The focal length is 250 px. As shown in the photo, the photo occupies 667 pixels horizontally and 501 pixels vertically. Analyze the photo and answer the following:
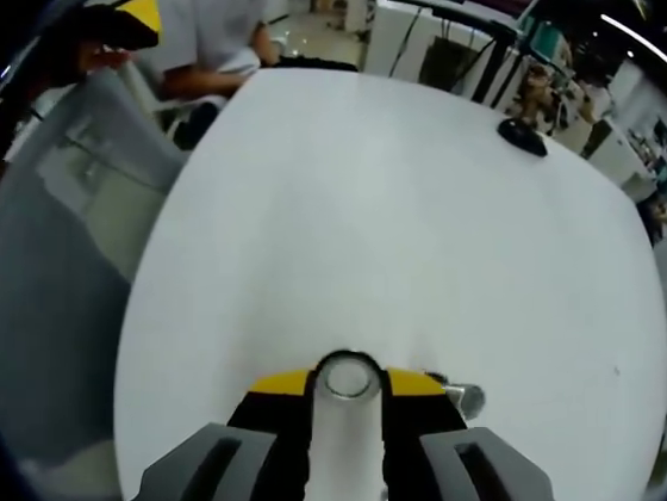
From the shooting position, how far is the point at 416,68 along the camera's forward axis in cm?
152.0

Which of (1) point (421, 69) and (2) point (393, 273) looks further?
(1) point (421, 69)

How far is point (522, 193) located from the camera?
0.255 meters

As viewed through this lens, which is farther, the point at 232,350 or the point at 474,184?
the point at 474,184

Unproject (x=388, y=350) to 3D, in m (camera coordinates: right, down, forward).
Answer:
(0.039, 0.071, 0.168)

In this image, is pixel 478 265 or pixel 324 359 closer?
pixel 324 359

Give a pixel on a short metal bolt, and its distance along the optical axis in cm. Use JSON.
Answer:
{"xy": [465, 397], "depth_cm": 9.5}

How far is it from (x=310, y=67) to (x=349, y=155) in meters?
0.727

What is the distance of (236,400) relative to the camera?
14.5 centimetres

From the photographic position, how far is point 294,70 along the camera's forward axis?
1.162ft

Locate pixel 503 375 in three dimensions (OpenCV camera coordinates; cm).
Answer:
(14.2, 10.3, 15.8)

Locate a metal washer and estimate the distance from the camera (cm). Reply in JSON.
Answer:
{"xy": [347, 377], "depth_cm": 12.2}

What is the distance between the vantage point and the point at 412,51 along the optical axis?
1402 mm

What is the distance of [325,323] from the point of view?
0.175 meters

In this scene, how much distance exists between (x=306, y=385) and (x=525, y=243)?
0.264 m

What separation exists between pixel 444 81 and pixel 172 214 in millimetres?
2410

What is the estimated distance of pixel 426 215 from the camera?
0.733 ft

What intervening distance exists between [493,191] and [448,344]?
0.190m

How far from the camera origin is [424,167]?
0.832 ft
